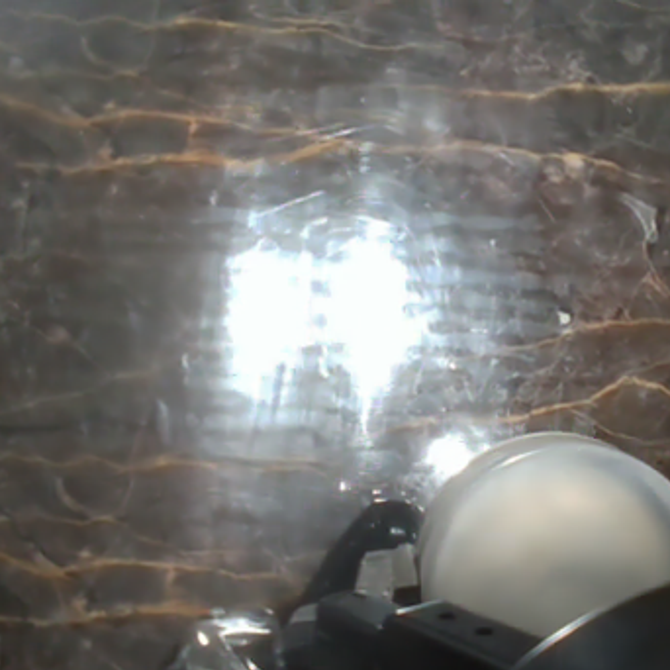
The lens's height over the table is 29.0 centimeters.
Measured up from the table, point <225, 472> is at 0.0 centimeters.
